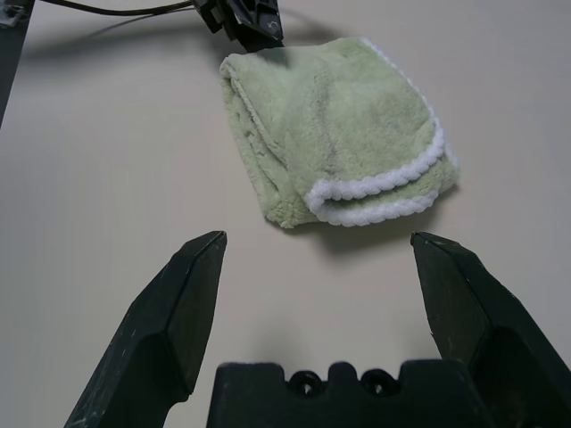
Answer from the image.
Does point (370, 153) lie farther from the camera than point (131, 137)?
=> nope
Is the towel at (335, 134) in front of point (193, 64), as seen from the camera?
=> yep
which is nearer, point (355, 127) or point (95, 123)
=> point (355, 127)
What is the distance between the camera and point (568, 168), in centimetres?
=> 27.2 cm
How distant is the towel at (335, 134) from point (355, 127), in centimetres?
=> 1.4 cm
depth of point (84, 111)
(in centimetres)
=> 27.9 cm
Please estimate how far point (193, 64) lies from point (370, 153). (in centimetres)
=> 20.7 cm
